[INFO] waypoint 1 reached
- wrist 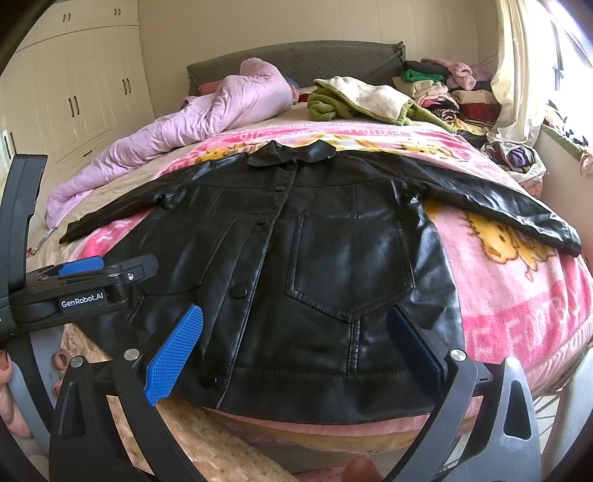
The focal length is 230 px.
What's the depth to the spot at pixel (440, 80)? 113.8 cm
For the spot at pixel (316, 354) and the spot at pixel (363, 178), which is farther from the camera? the spot at pixel (363, 178)
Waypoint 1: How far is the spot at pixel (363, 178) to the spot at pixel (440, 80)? 169.3 cm
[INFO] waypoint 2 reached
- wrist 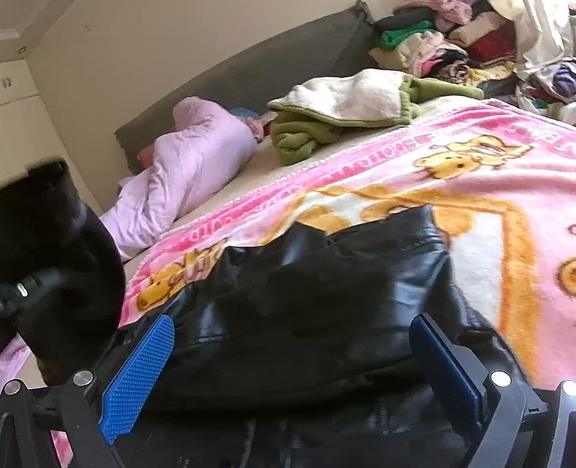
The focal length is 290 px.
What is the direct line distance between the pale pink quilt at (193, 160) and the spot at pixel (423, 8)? 152.5 cm
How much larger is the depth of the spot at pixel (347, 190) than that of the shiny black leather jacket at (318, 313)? 26.2 cm
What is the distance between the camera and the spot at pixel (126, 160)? 231.9 cm
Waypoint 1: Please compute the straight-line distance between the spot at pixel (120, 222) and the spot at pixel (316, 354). 46.1 cm
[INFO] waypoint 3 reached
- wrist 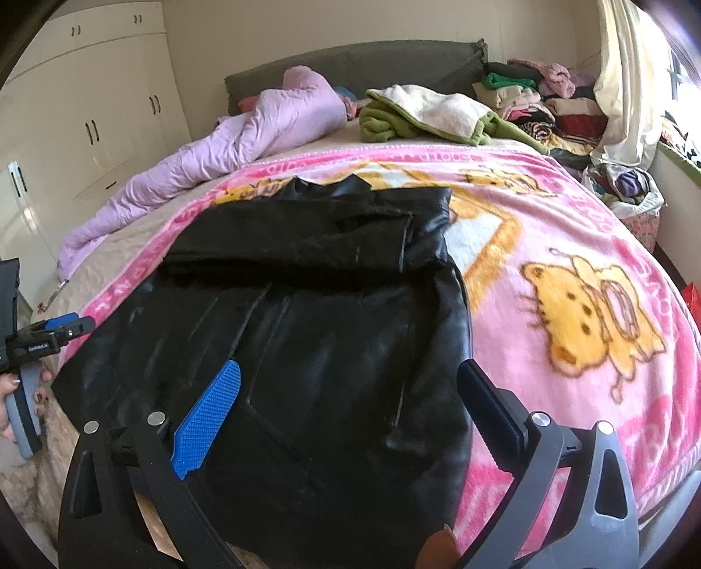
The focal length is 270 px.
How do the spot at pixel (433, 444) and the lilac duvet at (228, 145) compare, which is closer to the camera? the spot at pixel (433, 444)
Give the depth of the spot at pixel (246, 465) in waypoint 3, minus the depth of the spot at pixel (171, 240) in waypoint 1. -12.8 cm
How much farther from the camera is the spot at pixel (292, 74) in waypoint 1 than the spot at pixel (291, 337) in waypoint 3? 143.0 cm
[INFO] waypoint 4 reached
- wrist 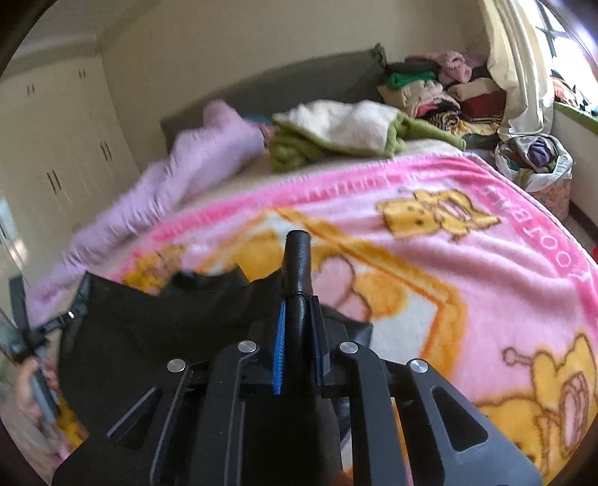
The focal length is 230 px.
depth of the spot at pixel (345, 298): 25.6 cm
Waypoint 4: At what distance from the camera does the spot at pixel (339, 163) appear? 69.1 cm
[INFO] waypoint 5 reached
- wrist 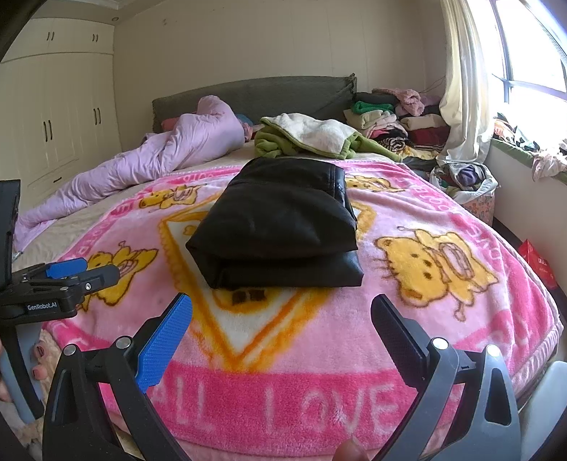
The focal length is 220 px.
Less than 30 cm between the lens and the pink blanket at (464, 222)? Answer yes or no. no
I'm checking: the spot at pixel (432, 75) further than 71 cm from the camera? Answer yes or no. yes
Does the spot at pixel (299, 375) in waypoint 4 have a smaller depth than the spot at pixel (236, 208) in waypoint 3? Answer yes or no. yes
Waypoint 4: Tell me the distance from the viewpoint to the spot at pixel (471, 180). 38.4 cm
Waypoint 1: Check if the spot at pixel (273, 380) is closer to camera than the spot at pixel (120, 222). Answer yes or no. yes
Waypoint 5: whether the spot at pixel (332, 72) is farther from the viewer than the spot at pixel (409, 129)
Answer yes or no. yes
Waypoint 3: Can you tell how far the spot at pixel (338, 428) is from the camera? 17.2 cm
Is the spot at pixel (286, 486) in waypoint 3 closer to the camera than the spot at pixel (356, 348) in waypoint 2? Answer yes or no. yes
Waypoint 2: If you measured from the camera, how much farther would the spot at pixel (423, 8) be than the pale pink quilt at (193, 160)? 20.3 cm
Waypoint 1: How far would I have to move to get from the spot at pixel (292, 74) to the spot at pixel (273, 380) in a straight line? 224.5 cm
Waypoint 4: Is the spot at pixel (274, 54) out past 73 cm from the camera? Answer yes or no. yes
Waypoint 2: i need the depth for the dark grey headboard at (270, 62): 175.8 cm
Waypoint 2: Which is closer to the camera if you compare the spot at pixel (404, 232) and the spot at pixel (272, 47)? the spot at pixel (404, 232)
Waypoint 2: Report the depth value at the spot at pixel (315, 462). 15.8 cm
